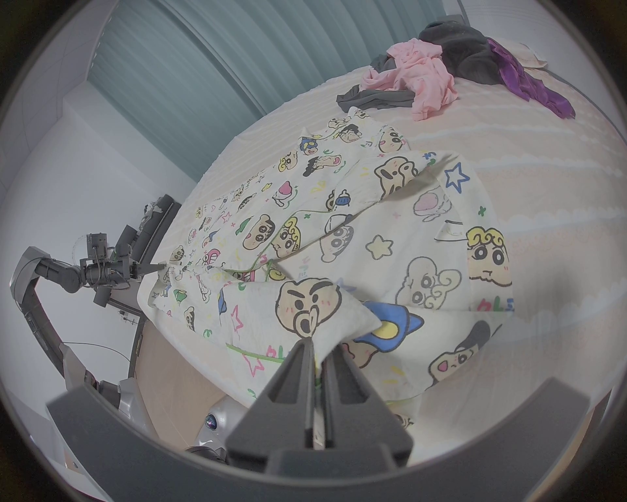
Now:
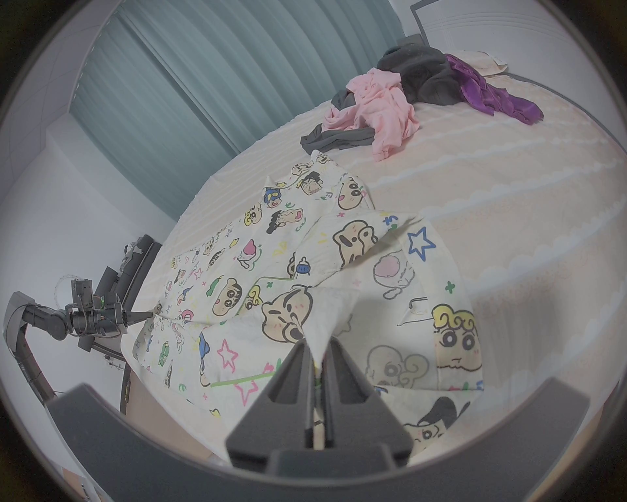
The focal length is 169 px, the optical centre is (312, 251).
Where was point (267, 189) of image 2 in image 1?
[304, 138]
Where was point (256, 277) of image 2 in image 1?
[292, 212]
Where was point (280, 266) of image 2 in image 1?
[318, 201]
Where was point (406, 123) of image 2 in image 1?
[445, 91]
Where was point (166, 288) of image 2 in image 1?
[190, 236]
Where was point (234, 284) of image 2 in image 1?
[267, 221]
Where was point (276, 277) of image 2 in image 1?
[314, 210]
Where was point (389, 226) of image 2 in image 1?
[428, 161]
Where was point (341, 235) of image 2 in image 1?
[382, 169]
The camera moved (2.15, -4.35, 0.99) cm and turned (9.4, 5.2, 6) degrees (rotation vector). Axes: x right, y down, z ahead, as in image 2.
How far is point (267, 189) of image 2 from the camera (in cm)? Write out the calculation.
Match in image 1: (304, 138)
Lens distortion: too large to triangulate
Depth ~ 30.4 cm
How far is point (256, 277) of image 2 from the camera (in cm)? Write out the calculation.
Match in image 1: (292, 212)
Lens distortion: small
Corrected for the turn = (292, 212) rotated by (-9.4, -5.2, -6) degrees = (274, 243)
Shift in y = 243 - 277 = -34 px
Pixels from centre = 243 - 251 = -8 px
Depth = (focal length * move down - pixels from centre * move ahead) / shift = (169 * (-4.35) - (-8) * 0.99) / (-34) = (-735.15 - (-7.92)) / (-34) = -727.23 / (-34) = 21.4 cm
